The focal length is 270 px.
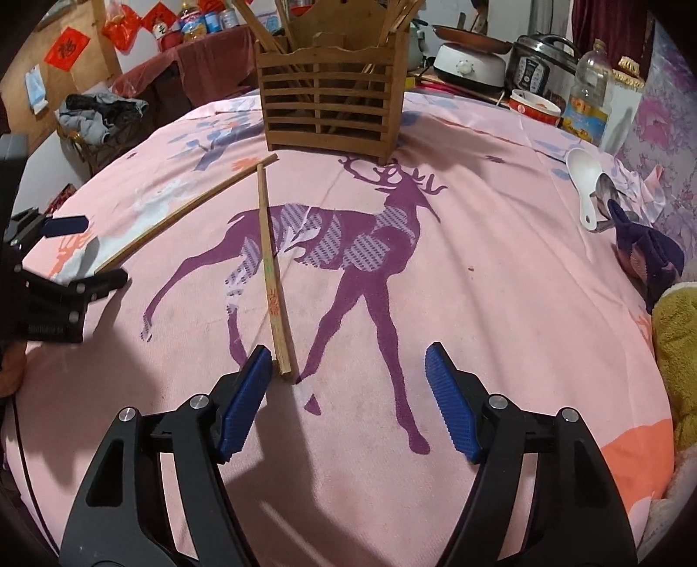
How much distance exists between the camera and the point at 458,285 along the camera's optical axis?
14.4 cm

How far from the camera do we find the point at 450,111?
36.0cm

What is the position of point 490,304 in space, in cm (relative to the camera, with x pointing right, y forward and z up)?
(7.9, 13.5, -1.5)

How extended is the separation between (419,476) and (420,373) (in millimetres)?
48

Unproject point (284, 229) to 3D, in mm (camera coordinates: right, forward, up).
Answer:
(-45, 180, 34)

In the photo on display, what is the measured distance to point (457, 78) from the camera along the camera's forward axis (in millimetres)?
556

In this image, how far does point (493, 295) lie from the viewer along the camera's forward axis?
13.8 cm

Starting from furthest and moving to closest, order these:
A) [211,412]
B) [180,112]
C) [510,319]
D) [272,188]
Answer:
[180,112], [272,188], [510,319], [211,412]

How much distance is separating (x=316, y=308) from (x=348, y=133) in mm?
187

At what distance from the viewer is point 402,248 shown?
0.536ft

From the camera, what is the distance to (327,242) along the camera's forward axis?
6.69 inches

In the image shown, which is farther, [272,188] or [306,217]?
[272,188]

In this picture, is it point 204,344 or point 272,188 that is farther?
point 272,188

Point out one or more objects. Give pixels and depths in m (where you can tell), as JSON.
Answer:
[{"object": "slatted wooden holder", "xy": [330, 109], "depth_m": 0.220}, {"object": "metal spoon", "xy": [607, 187]}, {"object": "white spoon", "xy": [584, 183]}, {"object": "purple cloth", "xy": [649, 257]}, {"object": "bowl", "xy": [533, 107], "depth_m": 0.348}, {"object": "oil bottle", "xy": [587, 100]}]

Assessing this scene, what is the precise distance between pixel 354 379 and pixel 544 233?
18.3 centimetres

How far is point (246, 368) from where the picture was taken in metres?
0.09

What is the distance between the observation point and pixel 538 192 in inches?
8.45

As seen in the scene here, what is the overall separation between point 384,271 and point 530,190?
0.19 metres
